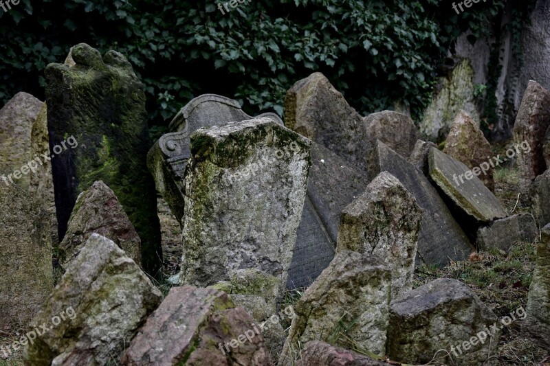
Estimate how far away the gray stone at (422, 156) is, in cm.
650.0
